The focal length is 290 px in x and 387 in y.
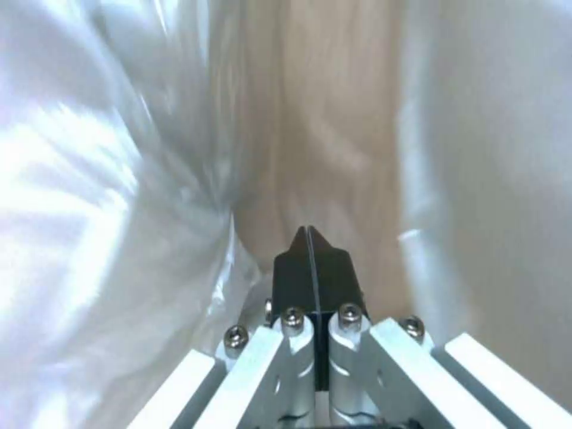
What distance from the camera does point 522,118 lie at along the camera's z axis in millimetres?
198

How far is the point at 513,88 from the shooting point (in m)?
0.202

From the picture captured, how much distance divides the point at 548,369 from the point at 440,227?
3.98 inches

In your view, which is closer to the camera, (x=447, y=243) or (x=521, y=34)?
(x=521, y=34)

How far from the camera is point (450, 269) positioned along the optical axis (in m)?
0.249

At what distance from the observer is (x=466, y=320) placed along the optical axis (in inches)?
9.31

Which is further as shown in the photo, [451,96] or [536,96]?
[451,96]

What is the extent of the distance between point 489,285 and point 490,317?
0.062ft

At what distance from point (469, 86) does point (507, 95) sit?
1.17 inches

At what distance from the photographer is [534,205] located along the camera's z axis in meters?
0.193

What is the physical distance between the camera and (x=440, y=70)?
9.86 inches

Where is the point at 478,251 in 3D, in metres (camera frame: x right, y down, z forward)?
(0.150, 0.024, 0.228)

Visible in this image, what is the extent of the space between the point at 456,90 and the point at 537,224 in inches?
3.85

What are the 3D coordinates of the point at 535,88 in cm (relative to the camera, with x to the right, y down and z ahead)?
(16.3, -6.0, 19.1)

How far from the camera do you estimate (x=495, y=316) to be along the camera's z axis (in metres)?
0.218

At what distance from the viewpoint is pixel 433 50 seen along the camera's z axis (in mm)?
255

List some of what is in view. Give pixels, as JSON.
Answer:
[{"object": "cream wall", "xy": [322, 119]}]
